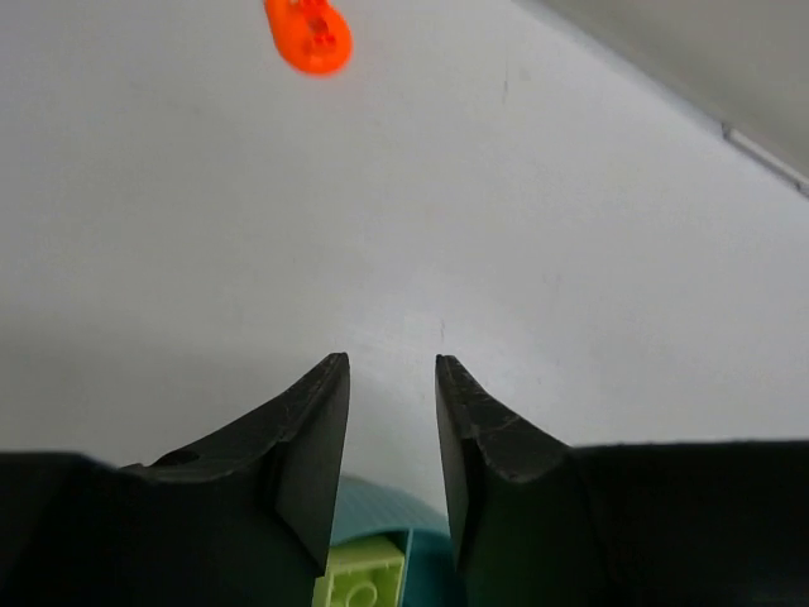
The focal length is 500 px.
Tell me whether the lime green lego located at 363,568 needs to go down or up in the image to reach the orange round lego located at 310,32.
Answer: up
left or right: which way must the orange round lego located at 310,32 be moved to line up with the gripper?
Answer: right
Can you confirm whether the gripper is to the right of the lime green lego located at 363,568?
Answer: yes
